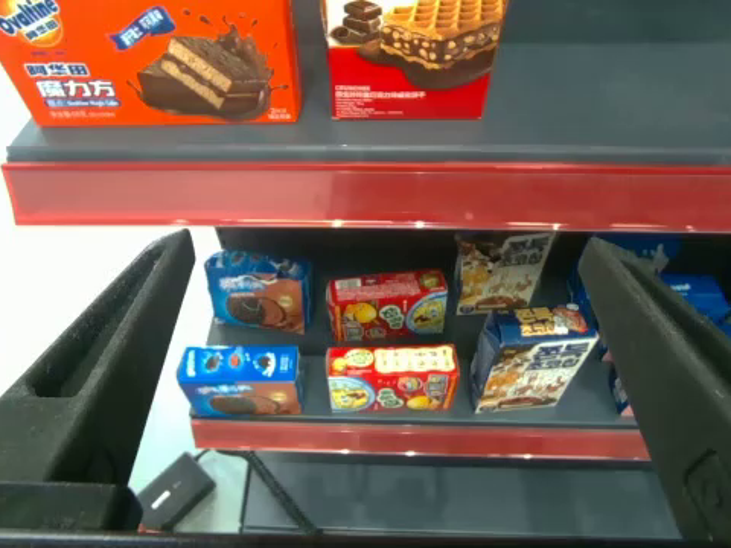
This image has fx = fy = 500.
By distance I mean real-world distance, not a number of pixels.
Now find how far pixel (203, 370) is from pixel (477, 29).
around 43.5 centimetres
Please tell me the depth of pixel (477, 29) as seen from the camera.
around 26.6 centimetres
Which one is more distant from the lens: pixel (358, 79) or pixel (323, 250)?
pixel (323, 250)
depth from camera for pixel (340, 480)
around 86.6 centimetres
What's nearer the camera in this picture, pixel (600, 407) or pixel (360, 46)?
pixel (360, 46)
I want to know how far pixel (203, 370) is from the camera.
around 54.3 centimetres
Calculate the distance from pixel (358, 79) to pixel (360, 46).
around 1.9 centimetres
